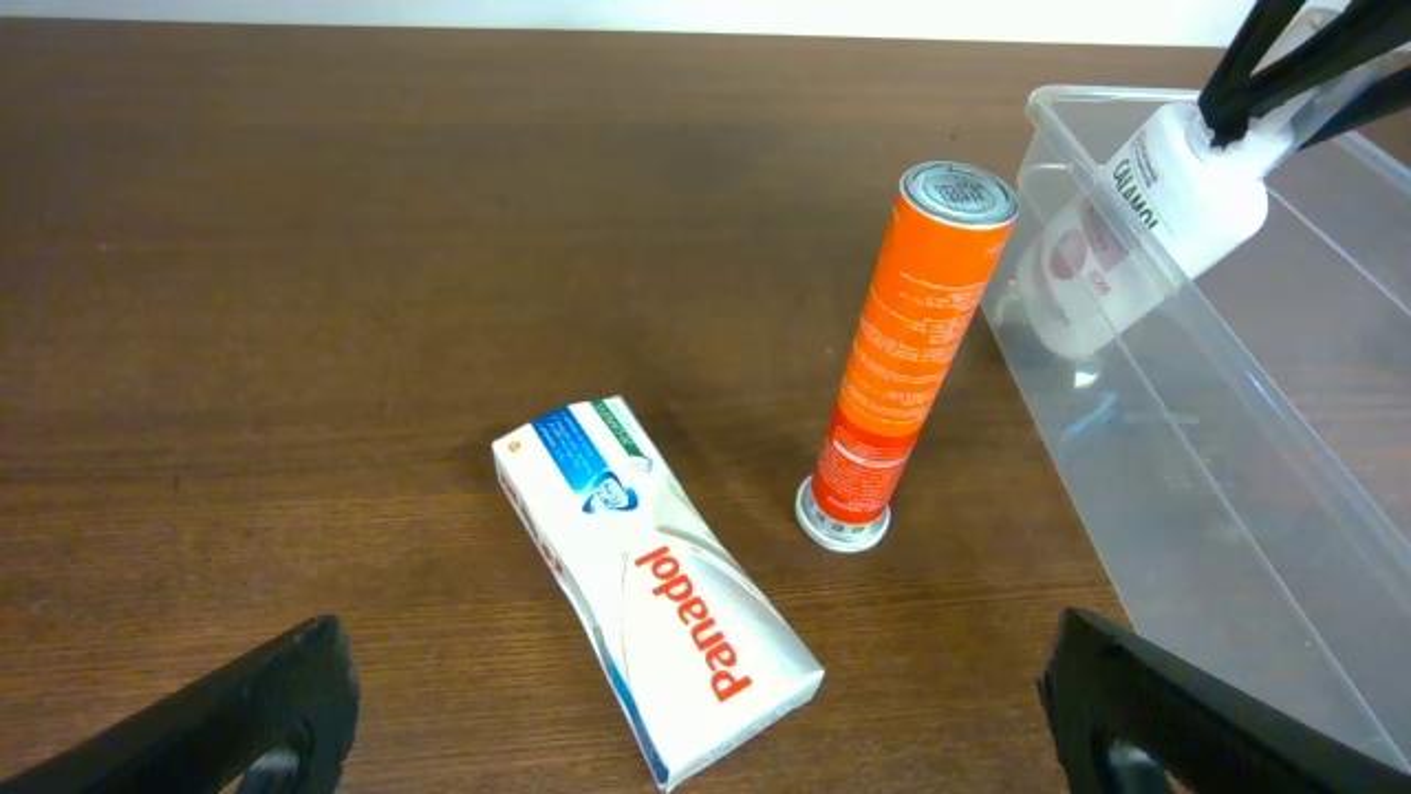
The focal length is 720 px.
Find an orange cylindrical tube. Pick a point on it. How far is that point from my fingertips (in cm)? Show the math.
Where the fingertips would meet: pixel (699, 652), depth: about 9.5 cm
Orange cylindrical tube: pixel (905, 356), depth: about 18.8 cm
Forward = object depth - fingertip depth = 18.8 - 9.5 = 9.3 cm
Right of the fingertips: about 5.3 cm
Down from the fingertips: about -4.5 cm
Straight-line distance = sqrt(forward^2 + right^2 + down^2) = sqrt(9.3^2 + 5.3^2 + (-4.5)^2) = 11.6 cm
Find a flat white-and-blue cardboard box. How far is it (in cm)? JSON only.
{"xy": [664, 596], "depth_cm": 20.7}
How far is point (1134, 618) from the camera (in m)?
0.249
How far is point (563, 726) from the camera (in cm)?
21.1
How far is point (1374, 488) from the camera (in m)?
0.297
